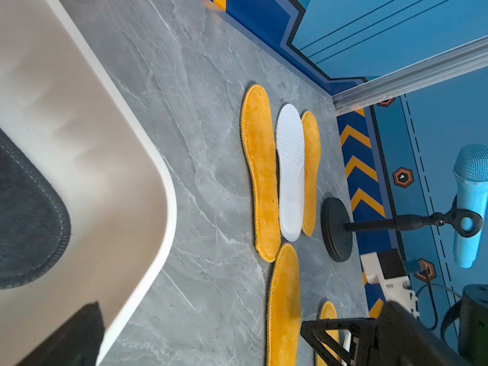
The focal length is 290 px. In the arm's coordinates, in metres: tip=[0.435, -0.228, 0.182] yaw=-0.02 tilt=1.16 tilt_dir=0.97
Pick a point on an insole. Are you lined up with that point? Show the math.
Insole: pixel (290, 129)
Spot straight below the gripper: (63, 305)
Offset right in the image: about 0.311 m
Offset up in the image: about 0.245 m
Image right, in the arm's axes = (cos(yaw), sin(yaw)) = (cos(-0.02), sin(-0.02)) = (1.000, -0.020)
Image up, in the arm's axes = (-sin(yaw), cos(yaw)) = (0.020, 1.000)
Move = offset right * image right + offset up * image up = 0.311 * (1.000, -0.020) + 0.245 * (0.020, 1.000) = (0.316, 0.239) m
New position = tip + move = (0.435, -0.228) + (0.316, 0.239) = (0.751, 0.011) m
Distance to move = sqrt(0.316^2 + 0.239^2) = 0.396 m
Lined up (within 0.02 m)? 0.396 >= 0.02, so no
